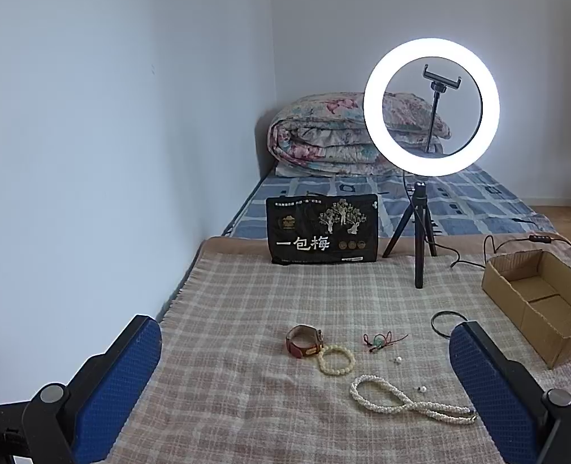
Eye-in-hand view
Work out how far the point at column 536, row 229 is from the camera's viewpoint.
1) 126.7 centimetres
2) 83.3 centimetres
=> 2) 83.3 centimetres
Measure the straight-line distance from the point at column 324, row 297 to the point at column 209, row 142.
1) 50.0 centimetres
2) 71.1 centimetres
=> 1) 50.0 centimetres
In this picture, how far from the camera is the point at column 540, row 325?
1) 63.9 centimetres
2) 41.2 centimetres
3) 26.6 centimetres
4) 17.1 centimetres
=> 2) 41.2 centimetres
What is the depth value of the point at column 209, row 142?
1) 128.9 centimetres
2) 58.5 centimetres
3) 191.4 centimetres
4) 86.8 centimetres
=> 4) 86.8 centimetres
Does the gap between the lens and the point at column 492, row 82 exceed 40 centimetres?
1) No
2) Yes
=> 2) Yes
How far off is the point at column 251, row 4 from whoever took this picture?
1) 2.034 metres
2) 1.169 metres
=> 2) 1.169 metres
